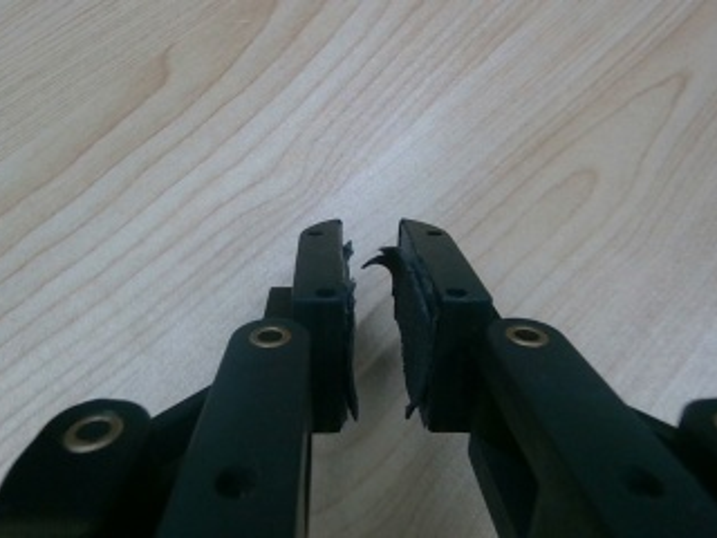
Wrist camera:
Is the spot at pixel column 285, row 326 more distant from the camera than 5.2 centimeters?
Yes

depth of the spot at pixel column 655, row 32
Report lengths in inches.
6.4 inches

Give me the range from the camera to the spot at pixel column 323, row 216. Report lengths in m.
0.134 meters

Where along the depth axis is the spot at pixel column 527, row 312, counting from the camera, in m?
0.121 meters

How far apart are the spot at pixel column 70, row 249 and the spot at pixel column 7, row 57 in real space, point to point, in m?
0.091 meters

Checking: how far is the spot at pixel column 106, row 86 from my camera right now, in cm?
15.9 centimeters

